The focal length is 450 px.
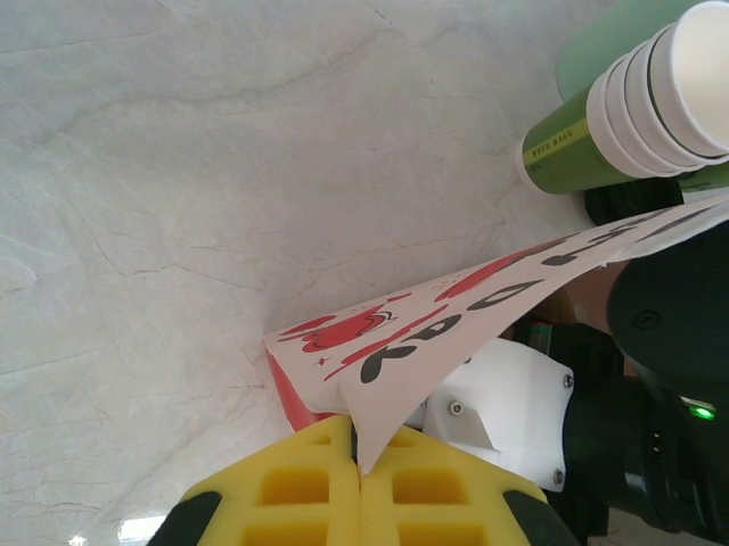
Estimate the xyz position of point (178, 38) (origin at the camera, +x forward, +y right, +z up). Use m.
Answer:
(0.317, -0.129, 0.170)

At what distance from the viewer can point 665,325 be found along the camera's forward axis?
11.4 centimetres

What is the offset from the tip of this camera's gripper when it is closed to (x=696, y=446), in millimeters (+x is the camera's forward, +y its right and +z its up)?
(40, 101, -17)

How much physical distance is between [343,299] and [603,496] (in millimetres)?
203

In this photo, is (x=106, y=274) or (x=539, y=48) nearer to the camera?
(x=106, y=274)

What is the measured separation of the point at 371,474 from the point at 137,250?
278 millimetres

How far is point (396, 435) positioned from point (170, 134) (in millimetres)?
295

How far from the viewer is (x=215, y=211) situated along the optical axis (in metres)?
0.314

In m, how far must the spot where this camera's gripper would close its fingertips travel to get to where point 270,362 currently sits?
0.227

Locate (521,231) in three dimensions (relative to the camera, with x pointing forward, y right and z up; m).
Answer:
(0.387, 0.141, 0.037)

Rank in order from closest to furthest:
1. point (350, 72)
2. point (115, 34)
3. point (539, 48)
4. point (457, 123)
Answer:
point (115, 34), point (350, 72), point (457, 123), point (539, 48)

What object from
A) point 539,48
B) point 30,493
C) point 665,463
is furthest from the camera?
point 539,48

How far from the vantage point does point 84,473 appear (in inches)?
10.90

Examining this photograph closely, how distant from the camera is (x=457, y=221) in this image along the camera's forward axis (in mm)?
369

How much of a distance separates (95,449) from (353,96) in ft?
1.013

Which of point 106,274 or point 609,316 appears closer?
point 609,316

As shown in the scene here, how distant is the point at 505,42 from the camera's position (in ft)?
1.310

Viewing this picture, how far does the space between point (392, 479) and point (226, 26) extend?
352 mm

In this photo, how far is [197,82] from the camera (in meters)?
0.319

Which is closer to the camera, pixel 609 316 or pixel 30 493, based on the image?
pixel 609 316

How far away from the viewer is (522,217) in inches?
15.28

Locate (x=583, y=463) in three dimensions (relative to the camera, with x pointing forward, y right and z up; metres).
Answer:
(0.184, 0.094, -0.079)

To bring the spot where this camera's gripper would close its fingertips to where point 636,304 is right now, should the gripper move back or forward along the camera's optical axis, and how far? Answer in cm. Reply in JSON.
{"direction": "forward", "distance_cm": 3.1}

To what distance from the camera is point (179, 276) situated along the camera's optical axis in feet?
0.996

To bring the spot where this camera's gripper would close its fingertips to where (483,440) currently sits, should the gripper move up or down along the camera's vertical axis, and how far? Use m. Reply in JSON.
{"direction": "down", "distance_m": 0.029}

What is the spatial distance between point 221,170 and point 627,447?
287 mm

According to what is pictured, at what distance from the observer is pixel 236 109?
1.065ft
